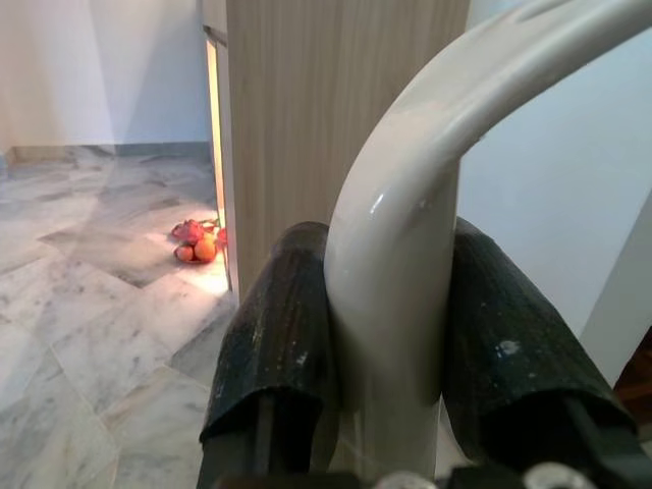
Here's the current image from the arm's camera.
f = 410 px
- shallower of pixel <342, 71> and pixel <423, 321>: pixel <423, 321>
- lens-to-pixel <317, 149> distance (mm): 875
- which nearer pixel <270, 45> vs pixel <86, 347>: pixel <270, 45>
- camera-to-pixel <383, 88> distance (mm): 852
- depth of pixel <93, 340> (mm): 1254
- Euclidean distance pixel <93, 340> to pixel <342, 71> (mm): 1074
